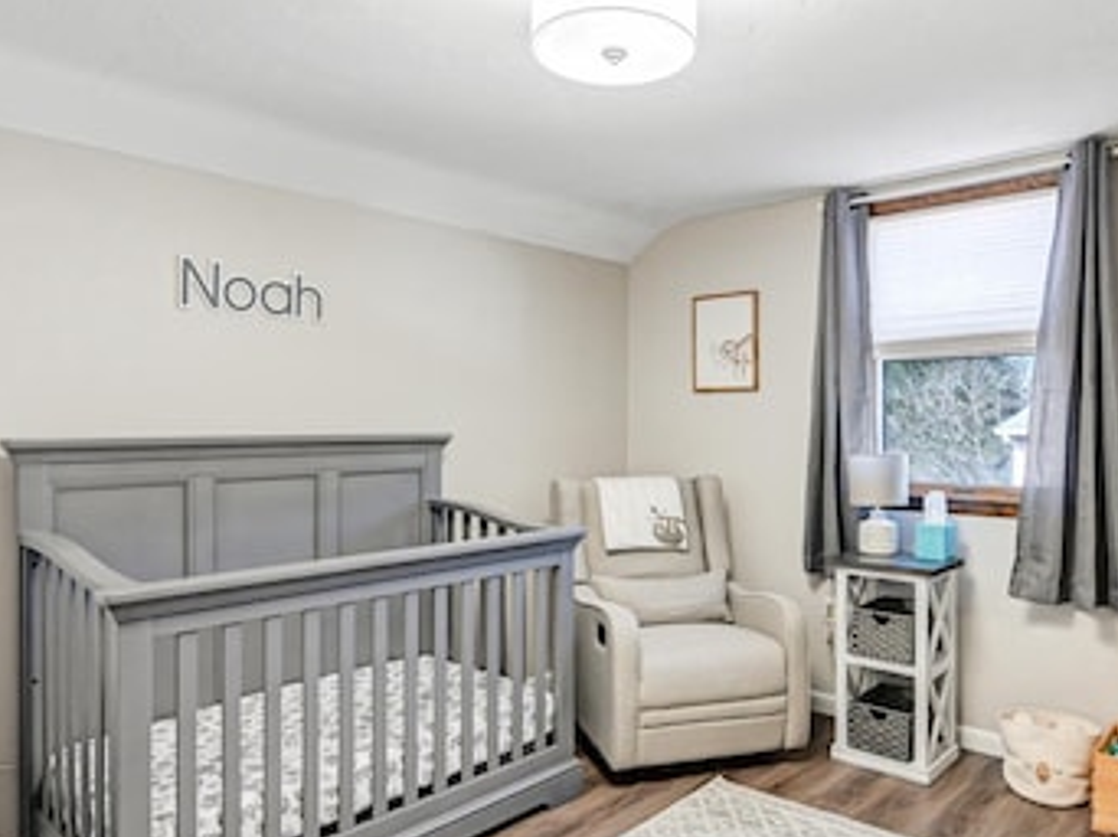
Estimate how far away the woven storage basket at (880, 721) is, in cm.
310.7
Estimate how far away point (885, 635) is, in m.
3.107
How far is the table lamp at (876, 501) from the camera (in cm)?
318.8
